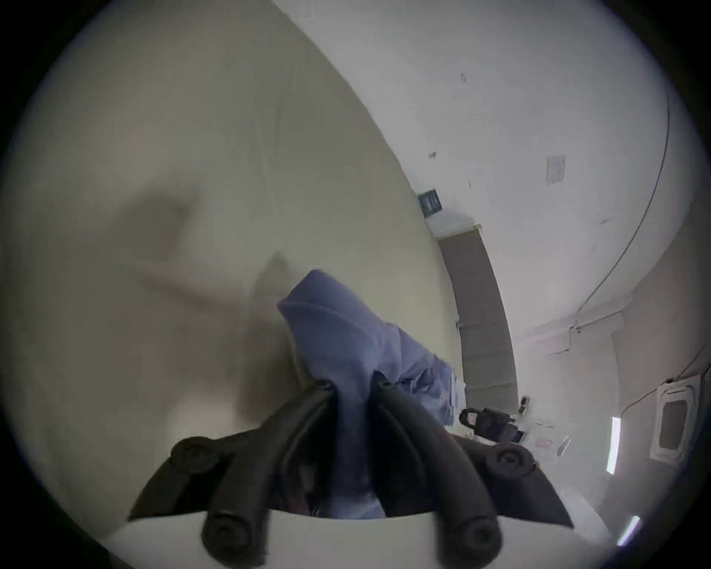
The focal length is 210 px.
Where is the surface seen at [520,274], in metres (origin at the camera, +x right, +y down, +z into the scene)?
(1.779, -0.116, 1.822)

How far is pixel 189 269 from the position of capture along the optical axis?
0.09 meters

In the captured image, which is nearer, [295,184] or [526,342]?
[295,184]

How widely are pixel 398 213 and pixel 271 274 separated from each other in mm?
481

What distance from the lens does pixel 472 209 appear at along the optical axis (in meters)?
1.19

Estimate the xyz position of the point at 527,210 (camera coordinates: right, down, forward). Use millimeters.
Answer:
(1222, -534, 1112)

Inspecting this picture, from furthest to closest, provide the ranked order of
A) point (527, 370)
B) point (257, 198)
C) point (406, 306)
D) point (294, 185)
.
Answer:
point (527, 370) > point (406, 306) > point (294, 185) > point (257, 198)

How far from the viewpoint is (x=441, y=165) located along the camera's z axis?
95.1 centimetres

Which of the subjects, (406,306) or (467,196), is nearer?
(406,306)

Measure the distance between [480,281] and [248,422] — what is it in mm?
1260

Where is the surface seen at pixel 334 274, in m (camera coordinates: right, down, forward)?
(-0.022, -0.011, 0.215)

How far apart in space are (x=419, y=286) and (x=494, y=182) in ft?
3.27

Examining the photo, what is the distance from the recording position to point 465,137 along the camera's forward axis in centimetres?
78.4

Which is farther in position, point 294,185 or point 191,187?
point 294,185

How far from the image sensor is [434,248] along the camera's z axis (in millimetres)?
1054

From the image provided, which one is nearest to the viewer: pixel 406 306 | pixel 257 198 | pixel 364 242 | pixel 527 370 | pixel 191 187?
pixel 191 187

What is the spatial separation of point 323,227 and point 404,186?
73.4 centimetres

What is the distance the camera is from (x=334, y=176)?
0.27 metres

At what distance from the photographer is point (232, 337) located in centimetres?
10.7

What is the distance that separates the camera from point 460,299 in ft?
3.58

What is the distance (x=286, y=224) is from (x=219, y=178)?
69 millimetres

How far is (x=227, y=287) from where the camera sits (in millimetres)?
111

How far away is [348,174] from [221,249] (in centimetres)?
26.4
